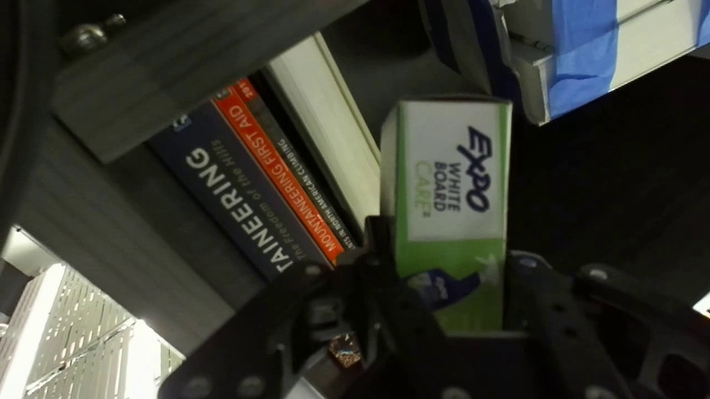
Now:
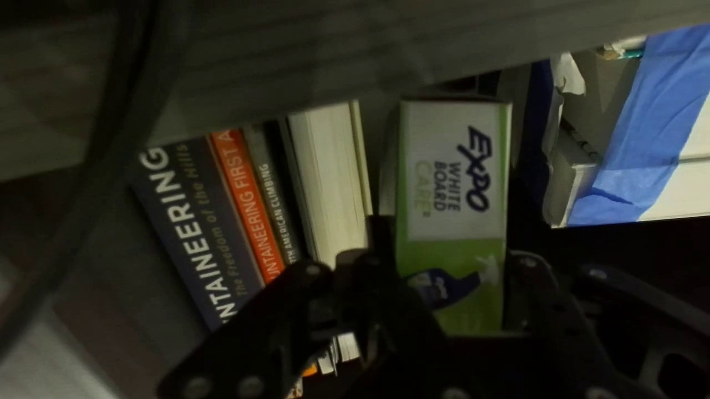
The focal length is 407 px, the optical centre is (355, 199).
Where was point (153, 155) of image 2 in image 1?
[196, 156]
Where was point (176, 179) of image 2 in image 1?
[219, 170]
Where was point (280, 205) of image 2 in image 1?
[305, 171]
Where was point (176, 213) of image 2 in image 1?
[228, 200]
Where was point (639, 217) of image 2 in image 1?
[609, 86]
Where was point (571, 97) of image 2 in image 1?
[508, 7]
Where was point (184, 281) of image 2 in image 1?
[252, 260]
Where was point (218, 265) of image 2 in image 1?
[275, 237]
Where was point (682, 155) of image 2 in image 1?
[619, 17]
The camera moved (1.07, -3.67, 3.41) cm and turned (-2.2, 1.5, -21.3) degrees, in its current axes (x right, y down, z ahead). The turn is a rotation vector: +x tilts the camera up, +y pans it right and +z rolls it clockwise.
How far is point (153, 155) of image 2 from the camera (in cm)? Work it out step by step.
In image 1: (196, 156)
Lens distortion: small
Corrected for the turn = (196, 156) rotated by (2.2, -1.5, 21.3) degrees = (213, 82)
Disparity in y = 82 - 155 = -73 px
Pixels from centre = 82 - 199 = -117 px
Depth = (focal length · move down - pixels from centre · move ahead) / disparity = (407 · (-3.67) - (-117) · 3.41) / (-73) = (-1493.69 - (-398.97)) / (-73) = -1094.72 / (-73) = 15.0 cm
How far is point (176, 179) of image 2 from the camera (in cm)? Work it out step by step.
In image 1: (219, 170)
Lens distortion: small
Corrected for the turn = (219, 170) rotated by (2.2, -1.5, 21.3) degrees = (230, 104)
Disparity in y = 104 - 179 = -75 px
Pixels from centre = 104 - 199 = -95 px
Depth = (focal length · move down - pixels from centre · move ahead) / disparity = (407 · (-3.67) - (-95) · 3.41) / (-75) = (-1493.69 - (-323.95)) / (-75) = -1169.74 / (-75) = 15.6 cm
